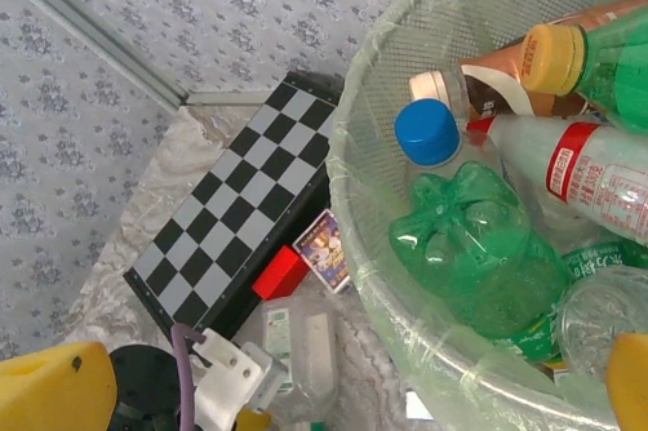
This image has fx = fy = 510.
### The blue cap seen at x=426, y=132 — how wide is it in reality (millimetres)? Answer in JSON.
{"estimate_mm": 29}

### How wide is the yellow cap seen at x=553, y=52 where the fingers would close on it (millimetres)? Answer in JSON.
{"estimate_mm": 26}

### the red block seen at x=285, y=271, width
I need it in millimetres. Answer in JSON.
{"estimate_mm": 39}

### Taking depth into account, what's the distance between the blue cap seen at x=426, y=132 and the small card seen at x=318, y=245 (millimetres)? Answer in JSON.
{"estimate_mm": 344}

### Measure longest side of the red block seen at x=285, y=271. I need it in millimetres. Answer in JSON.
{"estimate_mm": 60}

